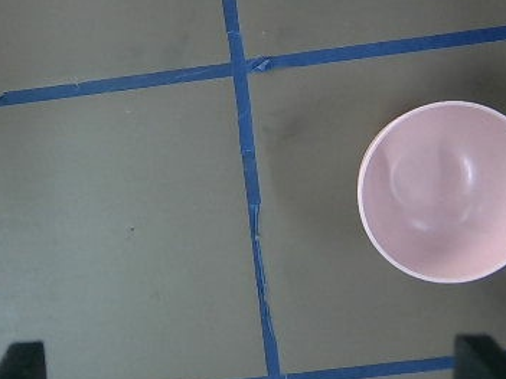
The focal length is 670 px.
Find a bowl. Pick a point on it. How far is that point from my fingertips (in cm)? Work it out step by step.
Where the fingertips would meet: at (245, 354), depth ~ 16.0 cm
Bowl: at (450, 186), depth ~ 47.9 cm
Ahead = object depth - fingertip depth = 47.9 - 16.0 = 31.9 cm
Right of the fingertips ~ 17.1 cm
Down from the fingertips ~ -0.5 cm
Straight-line distance = sqrt(ahead**2 + right**2 + down**2) = sqrt(31.9**2 + 17.1**2 + (-0.5)**2) = 36.2 cm
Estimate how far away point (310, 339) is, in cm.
49.8
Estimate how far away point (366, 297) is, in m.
0.494
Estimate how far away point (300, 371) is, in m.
0.500
